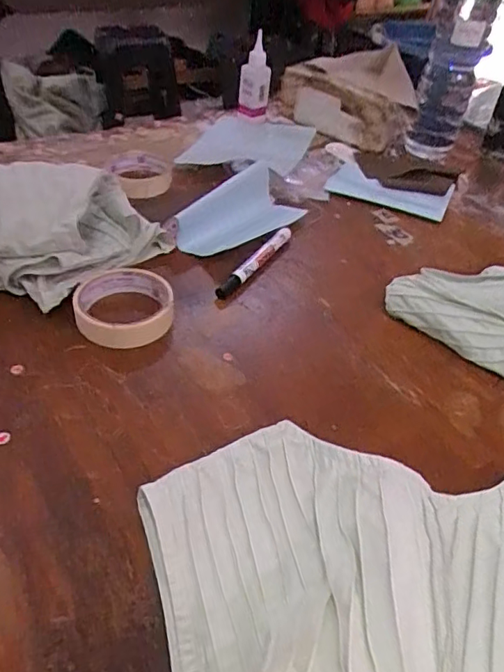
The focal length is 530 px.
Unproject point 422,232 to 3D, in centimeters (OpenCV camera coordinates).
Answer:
(21.2, -13.0, 66.0)

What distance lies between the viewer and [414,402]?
45.1cm

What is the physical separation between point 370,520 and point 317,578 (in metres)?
0.047

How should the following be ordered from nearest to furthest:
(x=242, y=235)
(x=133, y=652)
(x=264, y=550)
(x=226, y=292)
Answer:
(x=133, y=652), (x=264, y=550), (x=226, y=292), (x=242, y=235)

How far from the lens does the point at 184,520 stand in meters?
0.339

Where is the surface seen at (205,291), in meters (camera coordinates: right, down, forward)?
(-0.048, -0.045, 0.539)

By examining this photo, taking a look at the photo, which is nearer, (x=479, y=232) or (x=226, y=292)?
(x=226, y=292)

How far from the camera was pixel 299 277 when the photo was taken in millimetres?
561

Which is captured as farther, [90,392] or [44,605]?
[90,392]

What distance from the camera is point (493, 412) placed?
444mm

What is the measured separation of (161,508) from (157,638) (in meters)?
0.073

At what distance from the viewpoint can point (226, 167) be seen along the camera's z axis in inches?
27.07

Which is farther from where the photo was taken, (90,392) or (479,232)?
(479,232)

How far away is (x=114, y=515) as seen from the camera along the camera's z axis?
354mm

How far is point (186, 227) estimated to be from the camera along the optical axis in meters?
0.590

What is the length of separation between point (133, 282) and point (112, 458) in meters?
0.191

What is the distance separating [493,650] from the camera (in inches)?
11.74

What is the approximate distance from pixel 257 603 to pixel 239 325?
255 mm

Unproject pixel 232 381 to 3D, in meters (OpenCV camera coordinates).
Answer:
(-0.016, 0.039, 0.452)

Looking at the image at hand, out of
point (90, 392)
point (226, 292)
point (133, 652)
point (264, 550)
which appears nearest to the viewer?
point (133, 652)

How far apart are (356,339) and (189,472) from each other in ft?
0.736

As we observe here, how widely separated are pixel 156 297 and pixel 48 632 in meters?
0.307

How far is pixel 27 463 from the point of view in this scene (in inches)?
14.98
